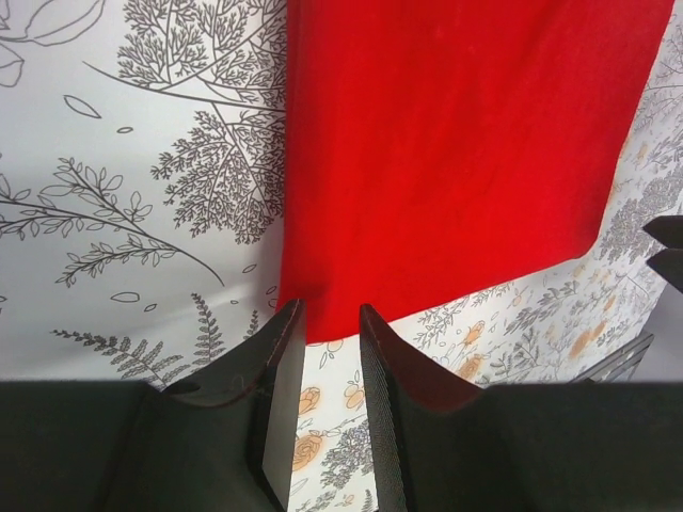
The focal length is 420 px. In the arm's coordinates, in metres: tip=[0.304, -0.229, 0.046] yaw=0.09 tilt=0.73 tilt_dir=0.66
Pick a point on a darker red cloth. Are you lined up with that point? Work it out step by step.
Darker red cloth: at (459, 127)
Spot straight below the gripper: (304, 290)
Error right in the image: about 0.079 m
Error up in the image: about 0.052 m
Image right, in the arm's axes = (cos(yaw), sin(yaw)) = (cos(0.09), sin(0.09)) = (0.996, 0.090)
Image up, in the arm's axes = (-sin(yaw), cos(yaw)) = (-0.090, 0.996)
Move = error right * image right + error up * image up = 0.079 * (0.996, 0.090) + 0.052 * (-0.090, 0.996) = (0.074, 0.059) m
New position = tip + move = (0.304, -0.229) + (0.074, 0.059) = (0.378, -0.170) m
Length of the move = sqrt(0.074^2 + 0.059^2) = 0.095 m
Lined up (within 0.02 m)? 0.095 >= 0.02, so no
